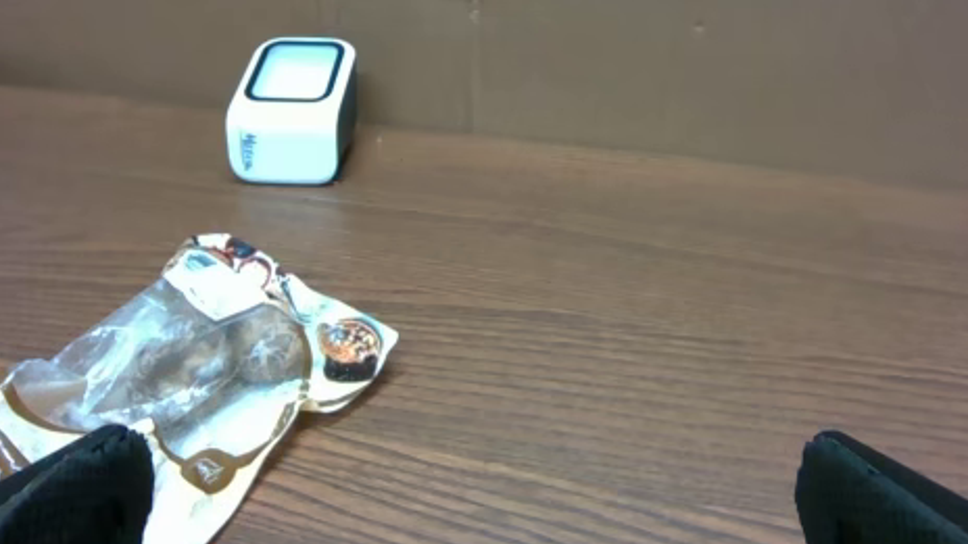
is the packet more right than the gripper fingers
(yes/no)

No.

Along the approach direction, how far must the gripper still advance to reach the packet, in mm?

Moving straight along its axis, the tool tip reaches the level of the packet after 198 mm.

